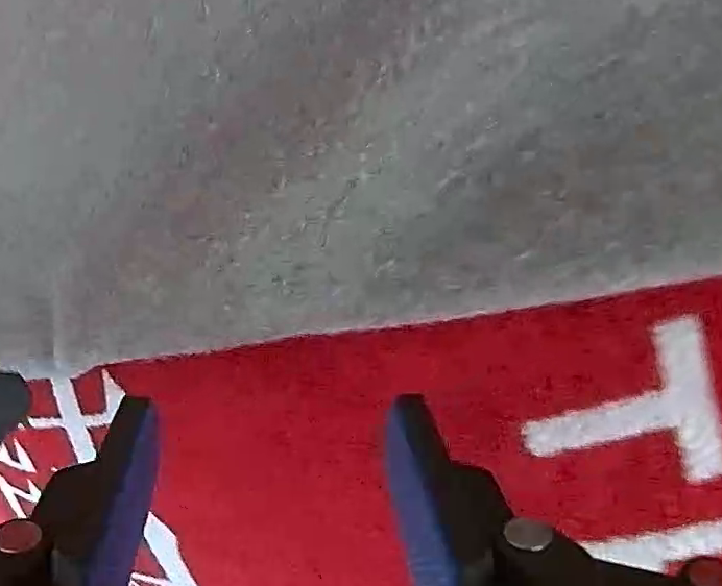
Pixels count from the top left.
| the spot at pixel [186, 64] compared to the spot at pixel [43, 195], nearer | the spot at pixel [186, 64] |
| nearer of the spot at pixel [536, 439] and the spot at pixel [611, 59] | the spot at pixel [611, 59] |
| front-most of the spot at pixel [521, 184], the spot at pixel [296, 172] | the spot at pixel [521, 184] |
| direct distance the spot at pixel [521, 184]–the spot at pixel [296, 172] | 51 millimetres |
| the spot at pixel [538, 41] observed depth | 101 millimetres |
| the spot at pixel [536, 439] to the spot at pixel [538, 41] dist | 74 millimetres |
